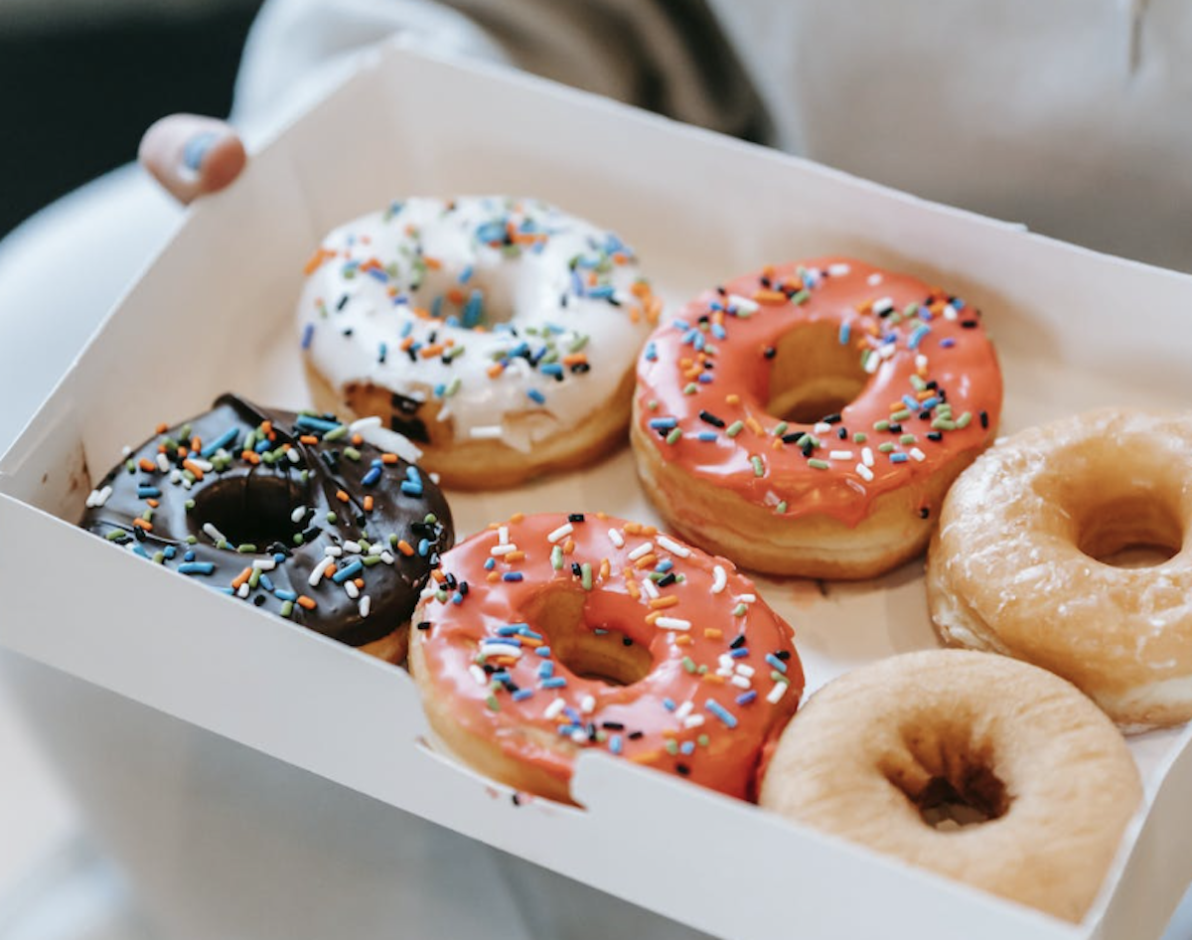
Determine whether the glazed donut located at (600, 656) is narrower than 5cm. Answer yes or no.
Answer:
no
Along whichever side is longest, how long is the chocolate frosted donut located at (284, 517)? Tell me briefly.
Answer:
8.3cm.
Based on this photo, what's the distance between the glazed donut located at (600, 656) and the chocolate frosted donut located at (284, 517)? Tell me briefly.
Answer:
About 8.8cm, straight-line.
